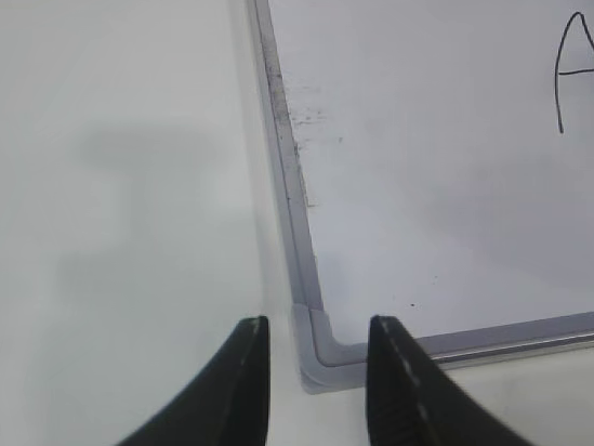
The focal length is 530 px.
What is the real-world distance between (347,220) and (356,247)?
0.79 inches

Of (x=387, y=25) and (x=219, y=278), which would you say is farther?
(x=387, y=25)

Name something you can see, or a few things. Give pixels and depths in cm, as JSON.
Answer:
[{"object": "board", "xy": [105, 189], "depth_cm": 37.1}]

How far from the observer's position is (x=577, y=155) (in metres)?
0.366

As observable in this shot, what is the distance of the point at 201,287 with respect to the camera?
33.4 cm

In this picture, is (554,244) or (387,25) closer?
(554,244)

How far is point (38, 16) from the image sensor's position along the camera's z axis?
45.5 cm

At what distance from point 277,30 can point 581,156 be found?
0.248m

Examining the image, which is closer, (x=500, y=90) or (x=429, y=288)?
(x=429, y=288)

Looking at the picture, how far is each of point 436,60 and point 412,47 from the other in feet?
0.073

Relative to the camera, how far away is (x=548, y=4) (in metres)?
0.438

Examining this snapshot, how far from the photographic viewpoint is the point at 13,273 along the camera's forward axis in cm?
34.2

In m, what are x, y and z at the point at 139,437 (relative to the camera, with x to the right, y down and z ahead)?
(-0.021, 0.029, 0.074)

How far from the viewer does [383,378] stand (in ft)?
0.326

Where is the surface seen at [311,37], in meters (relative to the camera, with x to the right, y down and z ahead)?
(0.011, -0.149, 0.427)

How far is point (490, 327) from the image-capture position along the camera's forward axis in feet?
1.020

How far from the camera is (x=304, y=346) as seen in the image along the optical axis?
12.16 inches

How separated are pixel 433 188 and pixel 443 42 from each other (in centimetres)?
13.8
